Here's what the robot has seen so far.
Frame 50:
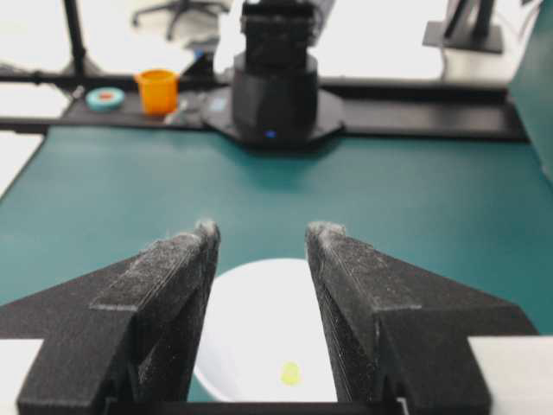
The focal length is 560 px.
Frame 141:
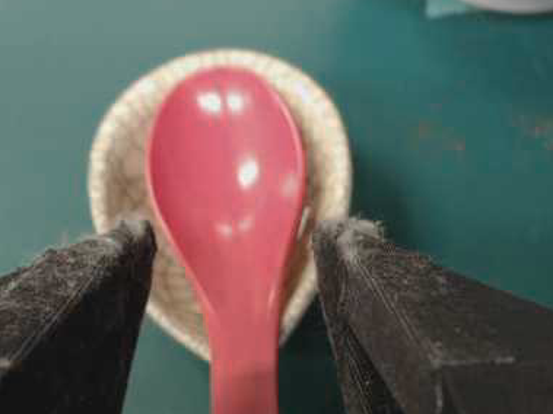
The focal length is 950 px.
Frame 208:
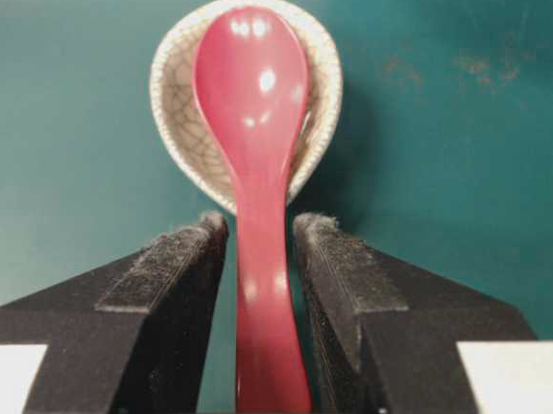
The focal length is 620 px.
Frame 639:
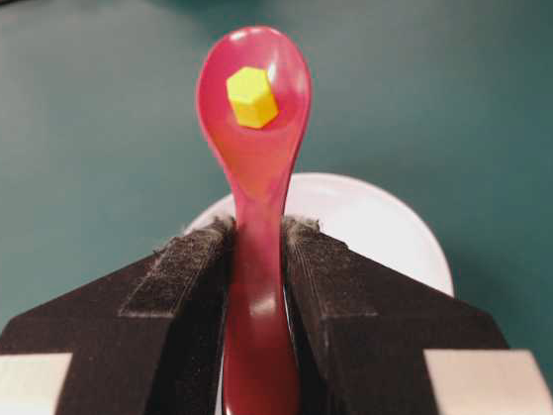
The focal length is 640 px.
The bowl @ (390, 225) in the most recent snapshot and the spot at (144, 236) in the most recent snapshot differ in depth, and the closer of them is the bowl @ (390, 225) in the most recent snapshot.
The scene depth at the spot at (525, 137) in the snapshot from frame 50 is 0.80 m.
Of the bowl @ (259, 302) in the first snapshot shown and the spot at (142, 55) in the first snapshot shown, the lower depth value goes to the bowl @ (259, 302) in the first snapshot shown.
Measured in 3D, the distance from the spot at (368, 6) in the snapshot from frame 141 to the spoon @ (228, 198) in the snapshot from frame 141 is 0.10 m.
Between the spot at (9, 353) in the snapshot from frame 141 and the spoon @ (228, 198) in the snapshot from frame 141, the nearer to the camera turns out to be the spot at (9, 353) in the snapshot from frame 141.
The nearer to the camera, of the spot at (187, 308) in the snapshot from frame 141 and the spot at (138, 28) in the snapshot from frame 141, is the spot at (187, 308) in the snapshot from frame 141.
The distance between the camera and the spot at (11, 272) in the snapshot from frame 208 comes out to 0.19 m.
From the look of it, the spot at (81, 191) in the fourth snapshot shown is 0.47 m from the camera.
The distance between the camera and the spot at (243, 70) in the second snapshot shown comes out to 0.24 m.
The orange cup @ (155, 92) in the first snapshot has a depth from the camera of 0.78 m.
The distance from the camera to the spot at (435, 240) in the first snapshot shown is 0.61 m.
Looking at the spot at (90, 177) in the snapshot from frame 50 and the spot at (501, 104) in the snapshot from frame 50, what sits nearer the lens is the spot at (90, 177) in the snapshot from frame 50.
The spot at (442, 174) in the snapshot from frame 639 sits 0.43 m from the camera.
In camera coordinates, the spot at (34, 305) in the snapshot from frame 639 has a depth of 0.42 m.
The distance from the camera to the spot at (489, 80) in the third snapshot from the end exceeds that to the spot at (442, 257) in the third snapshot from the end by 0.04 m.
